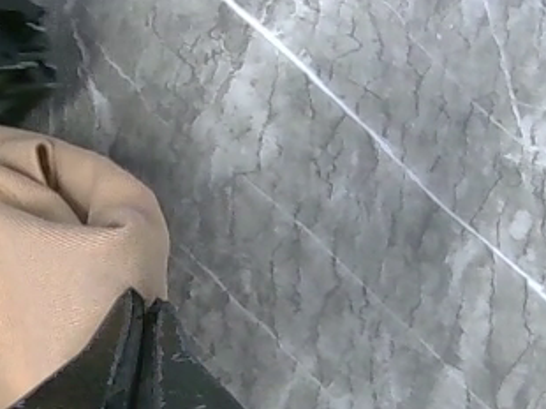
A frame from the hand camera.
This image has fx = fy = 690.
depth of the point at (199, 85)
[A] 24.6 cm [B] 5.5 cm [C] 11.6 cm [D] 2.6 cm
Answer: [A]
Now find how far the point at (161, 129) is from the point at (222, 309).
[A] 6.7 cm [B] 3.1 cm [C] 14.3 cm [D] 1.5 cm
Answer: [A]
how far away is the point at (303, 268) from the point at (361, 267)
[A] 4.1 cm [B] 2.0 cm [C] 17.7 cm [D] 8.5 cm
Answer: [B]
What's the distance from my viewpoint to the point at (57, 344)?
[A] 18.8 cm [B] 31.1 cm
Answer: [A]
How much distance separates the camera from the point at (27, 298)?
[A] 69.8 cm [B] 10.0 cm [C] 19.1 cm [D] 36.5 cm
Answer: [C]
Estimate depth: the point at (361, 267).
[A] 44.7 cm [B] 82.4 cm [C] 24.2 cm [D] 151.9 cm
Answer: [C]
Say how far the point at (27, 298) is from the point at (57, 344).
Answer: 1.6 cm
